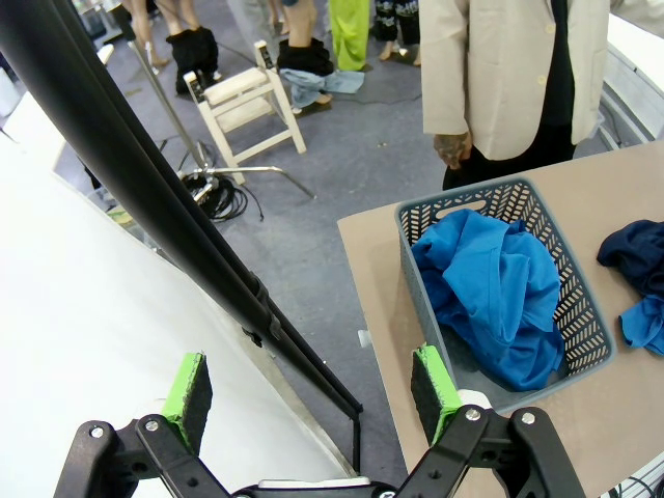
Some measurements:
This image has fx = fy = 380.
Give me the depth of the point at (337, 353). The point at (337, 353) sits about 1.422 m away.
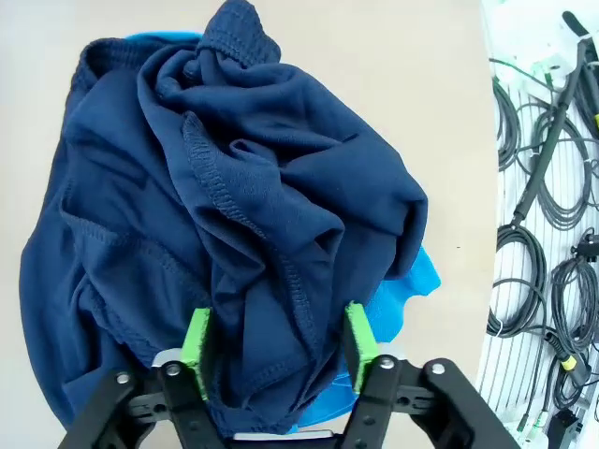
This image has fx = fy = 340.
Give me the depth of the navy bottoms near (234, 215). The navy bottoms near (234, 215) sits about 0.116 m away.
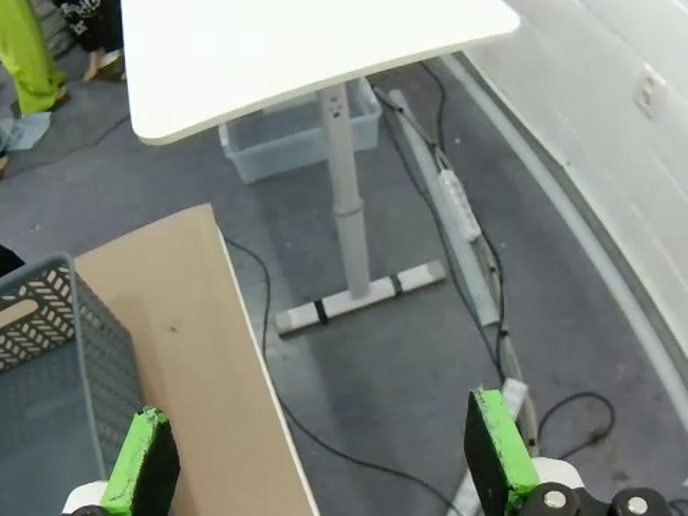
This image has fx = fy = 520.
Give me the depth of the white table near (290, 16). The white table near (290, 16) sits about 0.841 m away.
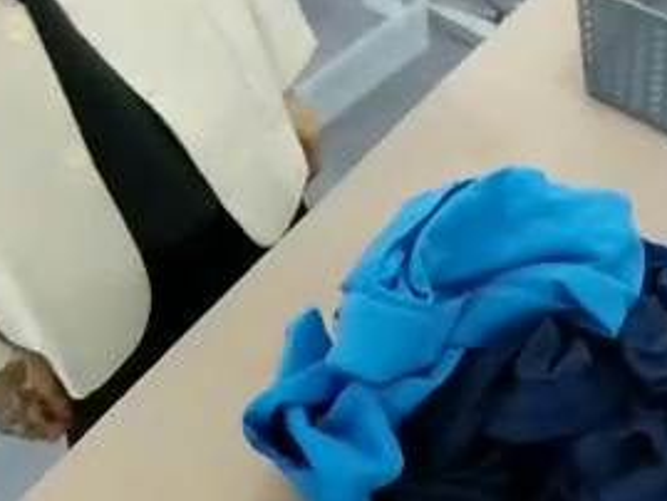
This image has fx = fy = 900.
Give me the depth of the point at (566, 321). The point at (566, 321) sits about 0.496 m away.
